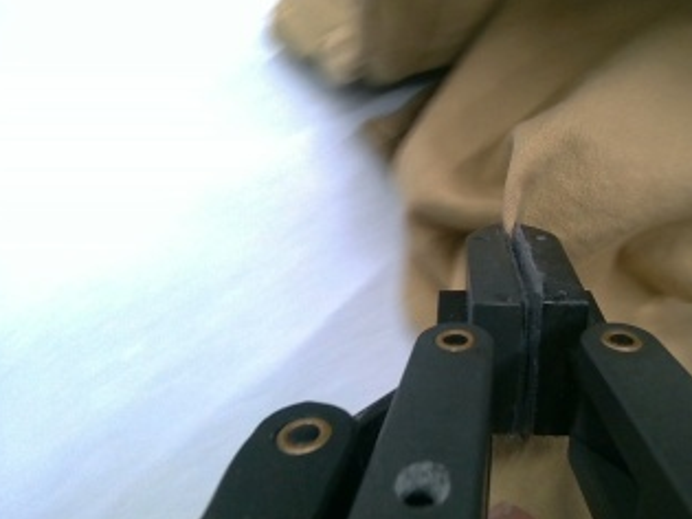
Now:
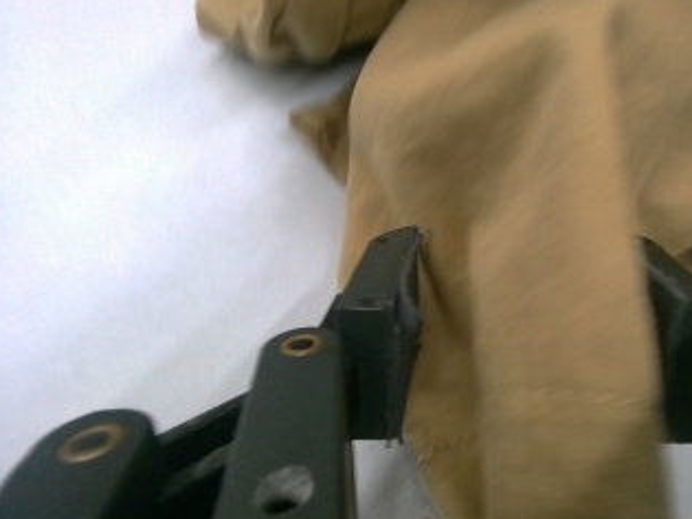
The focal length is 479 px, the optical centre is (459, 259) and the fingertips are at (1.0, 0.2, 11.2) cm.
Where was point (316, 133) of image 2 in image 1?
[387, 139]
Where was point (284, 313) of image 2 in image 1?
[336, 310]
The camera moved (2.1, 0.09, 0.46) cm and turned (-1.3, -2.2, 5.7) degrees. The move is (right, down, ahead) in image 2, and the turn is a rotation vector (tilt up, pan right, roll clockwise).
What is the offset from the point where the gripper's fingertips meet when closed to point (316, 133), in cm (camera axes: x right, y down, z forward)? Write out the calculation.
Match in image 1: (387, 139)
Lens distortion: small
Corrected for the turn = (387, 139) rotated by (1.3, 2.2, -5.7) degrees = (393, 135)
Shift in x = 393 − 316 = 77 px
Pixels from centre = 393 − 459 = -66 px
Depth = (focal length × move right − pixels from centre × move ahead) / shift = (479 × 2.1 − (-66) × 0.46) / 77 = (1005.9 − (-30.36)) / 77 = 1036.26 / 77 = 13.5 cm
Right of the camera = (x − centre x) × depth / focal length = (316 − 459) × 13.5 / 479 = -4.0 cm
Down from the camera = (y − centre y) × depth / focal length = (133 − 259) × 13.5 / 479 = -3.6 cm
From the fingertips = (right, down, depth) − fingertips = (-4.0, -3.6, 13.5) − (1.0, 0.2, 11.2) = (-5.0, -3.8, 2.3) cm
Between the fingers? no
